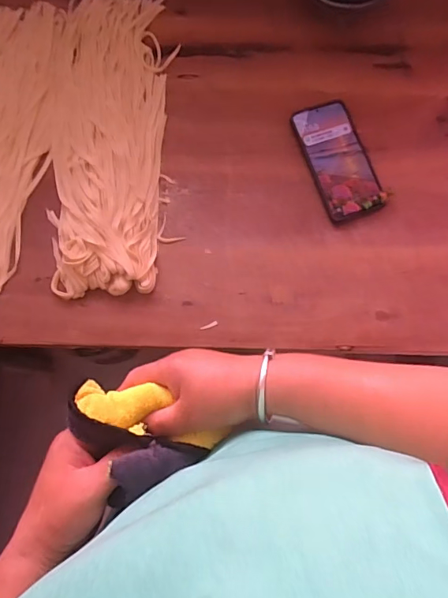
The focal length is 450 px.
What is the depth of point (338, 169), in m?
0.59
